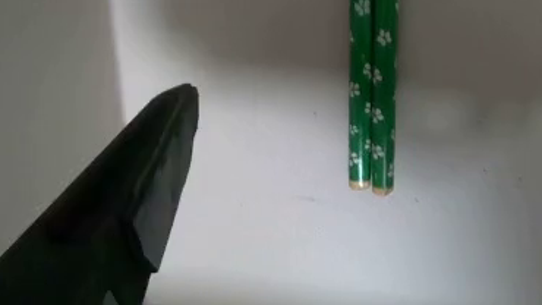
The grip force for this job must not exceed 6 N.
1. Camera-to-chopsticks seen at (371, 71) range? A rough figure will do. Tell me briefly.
About 6 in.
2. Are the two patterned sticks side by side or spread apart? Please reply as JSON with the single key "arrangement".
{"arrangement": "side by side"}
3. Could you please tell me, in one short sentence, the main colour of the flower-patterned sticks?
The flower-patterned sticks are mainly green.
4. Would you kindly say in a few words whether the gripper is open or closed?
Can't tell from this view
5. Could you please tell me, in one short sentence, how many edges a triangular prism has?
A triangular prism has nine edges.
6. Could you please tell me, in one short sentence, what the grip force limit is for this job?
The grip force limit is 6 N.
